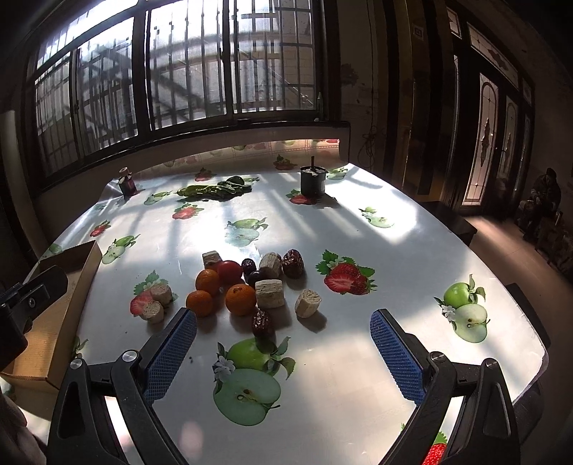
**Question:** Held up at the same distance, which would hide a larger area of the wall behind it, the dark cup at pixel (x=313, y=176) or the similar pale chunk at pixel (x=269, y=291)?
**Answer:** The dark cup

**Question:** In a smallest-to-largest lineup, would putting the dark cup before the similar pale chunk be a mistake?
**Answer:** Yes

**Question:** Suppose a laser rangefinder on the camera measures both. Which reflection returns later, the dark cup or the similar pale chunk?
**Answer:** The dark cup

